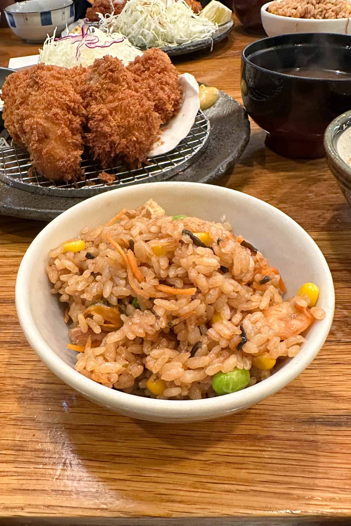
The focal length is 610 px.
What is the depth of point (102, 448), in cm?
22.4
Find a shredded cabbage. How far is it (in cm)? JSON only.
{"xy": [86, 48], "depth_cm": 40.7}
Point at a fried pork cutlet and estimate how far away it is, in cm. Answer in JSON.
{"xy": [118, 114], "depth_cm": 32.0}
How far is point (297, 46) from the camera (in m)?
0.352
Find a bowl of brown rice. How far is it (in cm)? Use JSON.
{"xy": [173, 300], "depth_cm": 22.5}
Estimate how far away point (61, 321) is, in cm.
23.8
